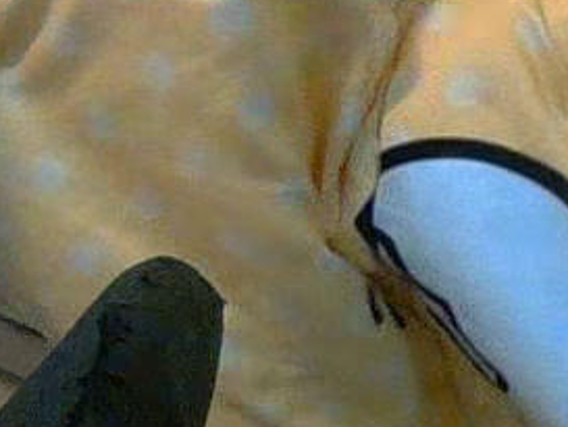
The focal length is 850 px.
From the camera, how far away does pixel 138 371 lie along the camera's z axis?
80mm

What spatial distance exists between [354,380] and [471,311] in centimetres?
6.5

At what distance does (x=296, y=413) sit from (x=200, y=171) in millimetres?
101

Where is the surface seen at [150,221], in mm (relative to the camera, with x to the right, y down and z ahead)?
(-44, 3, 290)

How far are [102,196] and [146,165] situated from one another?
0.019m

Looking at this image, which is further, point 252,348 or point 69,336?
point 252,348

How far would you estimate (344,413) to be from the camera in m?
0.320

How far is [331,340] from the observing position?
30.6cm

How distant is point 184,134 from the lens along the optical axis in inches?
10.78

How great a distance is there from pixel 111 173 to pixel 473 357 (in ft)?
0.444

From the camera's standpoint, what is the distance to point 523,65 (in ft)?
0.834

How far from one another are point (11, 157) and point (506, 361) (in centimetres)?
17.4

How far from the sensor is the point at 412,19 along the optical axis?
0.279 metres

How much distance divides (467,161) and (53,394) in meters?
0.198

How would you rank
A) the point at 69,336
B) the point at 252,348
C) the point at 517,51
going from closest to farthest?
1. the point at 69,336
2. the point at 517,51
3. the point at 252,348

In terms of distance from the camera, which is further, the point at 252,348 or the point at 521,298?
the point at 252,348

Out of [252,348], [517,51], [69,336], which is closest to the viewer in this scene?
[69,336]

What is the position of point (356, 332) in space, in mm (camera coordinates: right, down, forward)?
(27, 43, 305)

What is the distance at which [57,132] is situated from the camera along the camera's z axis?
28.2cm

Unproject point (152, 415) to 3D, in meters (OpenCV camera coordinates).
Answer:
(-0.012, 0.019, 0.079)

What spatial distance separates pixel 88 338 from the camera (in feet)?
0.271

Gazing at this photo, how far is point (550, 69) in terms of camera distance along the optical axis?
255 millimetres

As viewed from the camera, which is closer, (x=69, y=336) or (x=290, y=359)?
(x=69, y=336)
